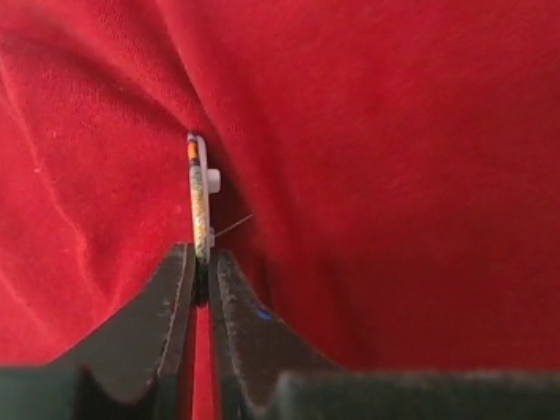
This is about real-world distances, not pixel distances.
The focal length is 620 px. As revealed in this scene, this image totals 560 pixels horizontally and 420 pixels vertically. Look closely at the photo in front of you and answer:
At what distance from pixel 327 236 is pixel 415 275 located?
0.074ft

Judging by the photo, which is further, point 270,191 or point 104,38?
point 104,38

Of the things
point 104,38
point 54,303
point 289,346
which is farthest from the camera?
point 54,303

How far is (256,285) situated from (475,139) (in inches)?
2.47

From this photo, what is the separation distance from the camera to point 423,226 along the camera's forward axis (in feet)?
0.429

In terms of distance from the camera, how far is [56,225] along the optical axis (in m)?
0.203

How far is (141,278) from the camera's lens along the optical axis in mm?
177

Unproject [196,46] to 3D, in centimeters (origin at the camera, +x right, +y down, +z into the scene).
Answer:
(-2.1, -4.2, 15.6)

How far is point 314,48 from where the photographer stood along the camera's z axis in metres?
0.141

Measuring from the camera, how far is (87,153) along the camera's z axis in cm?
18.0

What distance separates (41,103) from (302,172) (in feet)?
0.294

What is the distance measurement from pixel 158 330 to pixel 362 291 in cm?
6.1

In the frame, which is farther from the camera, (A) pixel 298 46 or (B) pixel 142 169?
(B) pixel 142 169

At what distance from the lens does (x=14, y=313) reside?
0.731 ft

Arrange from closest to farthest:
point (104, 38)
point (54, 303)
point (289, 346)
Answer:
point (289, 346)
point (104, 38)
point (54, 303)

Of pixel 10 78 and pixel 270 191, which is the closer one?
pixel 270 191

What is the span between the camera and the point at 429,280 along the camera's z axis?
0.131 m

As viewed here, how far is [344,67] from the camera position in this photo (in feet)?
0.450

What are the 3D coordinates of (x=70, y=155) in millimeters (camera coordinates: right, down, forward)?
(-63, -16, 181)

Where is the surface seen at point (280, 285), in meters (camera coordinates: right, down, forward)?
(0.000, 0.018, 0.153)

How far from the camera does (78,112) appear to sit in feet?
0.588

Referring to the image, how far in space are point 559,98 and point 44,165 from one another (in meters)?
0.141
